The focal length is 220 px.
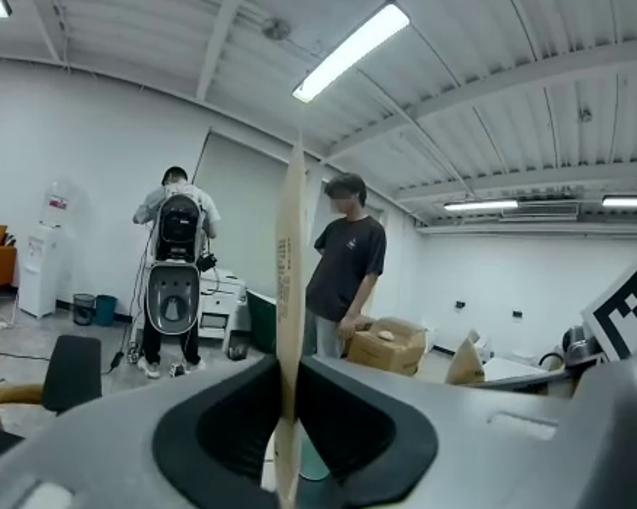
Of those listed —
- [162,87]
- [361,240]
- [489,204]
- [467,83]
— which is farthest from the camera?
[489,204]

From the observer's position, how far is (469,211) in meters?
4.065

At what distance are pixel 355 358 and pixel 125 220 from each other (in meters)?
3.094

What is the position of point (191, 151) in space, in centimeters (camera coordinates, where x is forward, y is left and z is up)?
(227.7, 154.1, 127.9)

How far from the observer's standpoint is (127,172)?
182.7cm

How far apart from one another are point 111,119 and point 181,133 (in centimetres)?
88.0

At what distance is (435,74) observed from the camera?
5.084ft

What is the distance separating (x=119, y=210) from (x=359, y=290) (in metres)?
2.557

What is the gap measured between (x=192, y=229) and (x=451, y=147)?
121.42 inches

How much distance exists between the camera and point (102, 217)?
169.1cm

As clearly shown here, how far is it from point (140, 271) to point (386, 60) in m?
3.224

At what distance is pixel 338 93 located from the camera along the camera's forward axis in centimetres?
206.6

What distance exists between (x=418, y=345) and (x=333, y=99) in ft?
9.825

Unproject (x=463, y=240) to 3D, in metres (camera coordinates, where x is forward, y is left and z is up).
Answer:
(4.276, -3.047, 0.278)

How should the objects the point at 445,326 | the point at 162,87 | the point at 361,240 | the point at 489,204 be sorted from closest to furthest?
the point at 361,240
the point at 162,87
the point at 489,204
the point at 445,326

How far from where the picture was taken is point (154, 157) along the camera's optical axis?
2.010 m

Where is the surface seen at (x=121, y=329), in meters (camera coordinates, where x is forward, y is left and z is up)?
(1.696, 2.030, -0.809)

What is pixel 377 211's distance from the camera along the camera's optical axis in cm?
437.5

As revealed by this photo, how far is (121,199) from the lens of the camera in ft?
5.953

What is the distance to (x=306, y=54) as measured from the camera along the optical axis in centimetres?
159.9

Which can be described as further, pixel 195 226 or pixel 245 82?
pixel 245 82

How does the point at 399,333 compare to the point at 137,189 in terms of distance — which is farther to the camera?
the point at 399,333
